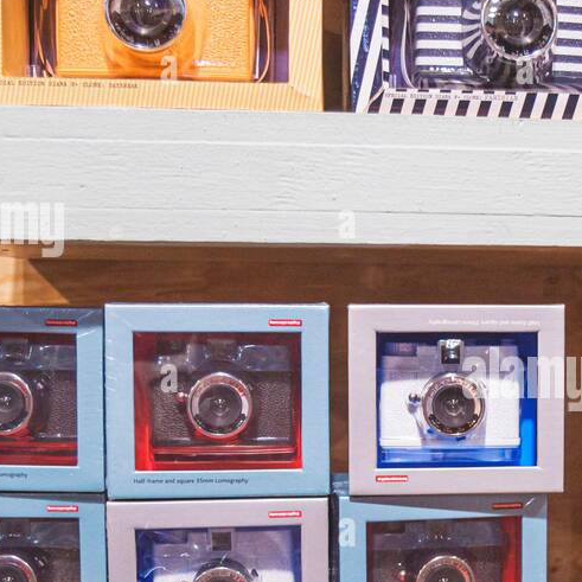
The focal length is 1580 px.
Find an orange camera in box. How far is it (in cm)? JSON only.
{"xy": [154, 10], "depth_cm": 98.9}
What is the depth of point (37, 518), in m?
1.032
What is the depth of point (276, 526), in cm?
101.4
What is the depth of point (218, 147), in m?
0.936
